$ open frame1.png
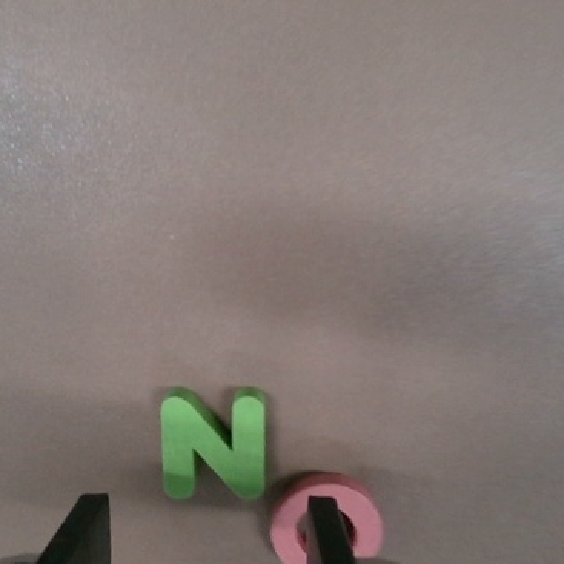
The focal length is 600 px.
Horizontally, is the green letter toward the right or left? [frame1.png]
left
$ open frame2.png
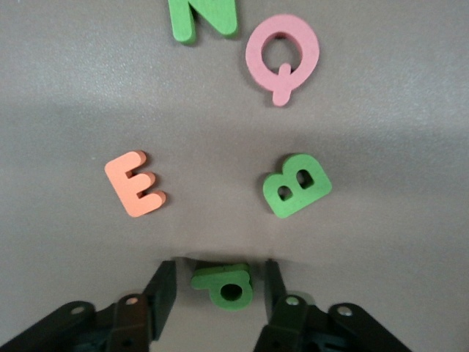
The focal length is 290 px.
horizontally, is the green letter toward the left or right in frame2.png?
right
